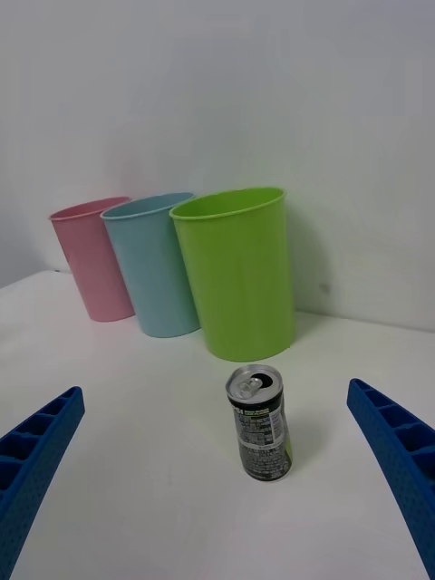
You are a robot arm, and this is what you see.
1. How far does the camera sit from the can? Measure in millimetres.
315 mm
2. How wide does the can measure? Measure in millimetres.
45 mm
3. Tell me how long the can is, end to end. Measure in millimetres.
113 mm
